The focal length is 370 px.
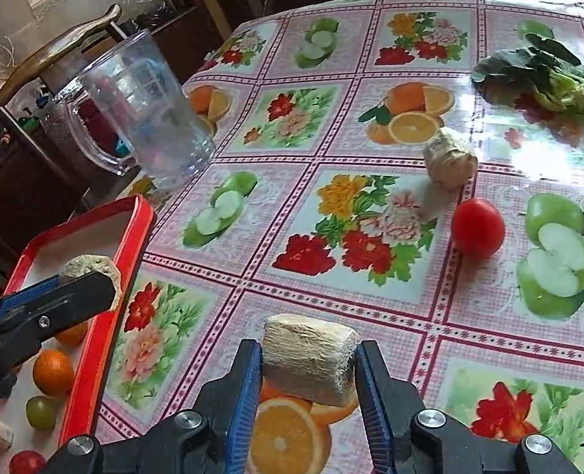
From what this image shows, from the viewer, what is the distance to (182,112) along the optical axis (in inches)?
12.63

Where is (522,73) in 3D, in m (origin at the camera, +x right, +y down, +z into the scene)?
(0.190, -0.141, 0.240)

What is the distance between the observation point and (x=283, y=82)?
388 millimetres

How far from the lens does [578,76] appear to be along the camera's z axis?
0.665 ft

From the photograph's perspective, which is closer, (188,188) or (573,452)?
(573,452)

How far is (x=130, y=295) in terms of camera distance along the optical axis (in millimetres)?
270

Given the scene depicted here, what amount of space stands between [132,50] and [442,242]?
11.19 inches

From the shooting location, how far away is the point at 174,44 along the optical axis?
1302mm

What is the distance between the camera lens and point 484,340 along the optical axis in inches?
6.05

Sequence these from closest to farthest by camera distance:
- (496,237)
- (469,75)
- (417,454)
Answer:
1. (417,454)
2. (496,237)
3. (469,75)

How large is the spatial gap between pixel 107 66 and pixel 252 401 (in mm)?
296

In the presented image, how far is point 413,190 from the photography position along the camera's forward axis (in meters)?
0.23

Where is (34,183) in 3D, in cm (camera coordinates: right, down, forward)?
(-84.7, -18.6, 97.9)

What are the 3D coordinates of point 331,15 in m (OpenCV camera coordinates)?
(0.046, -0.277, 0.395)

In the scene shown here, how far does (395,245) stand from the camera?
0.21 m

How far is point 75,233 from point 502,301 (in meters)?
0.39

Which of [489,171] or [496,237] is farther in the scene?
[489,171]

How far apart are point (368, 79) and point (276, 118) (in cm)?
10.1

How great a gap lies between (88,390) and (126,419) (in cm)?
3.2

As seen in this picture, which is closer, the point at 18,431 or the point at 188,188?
the point at 18,431

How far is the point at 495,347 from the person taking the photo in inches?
5.87

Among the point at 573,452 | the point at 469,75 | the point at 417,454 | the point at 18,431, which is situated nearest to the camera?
the point at 417,454

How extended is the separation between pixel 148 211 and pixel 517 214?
0.945 ft
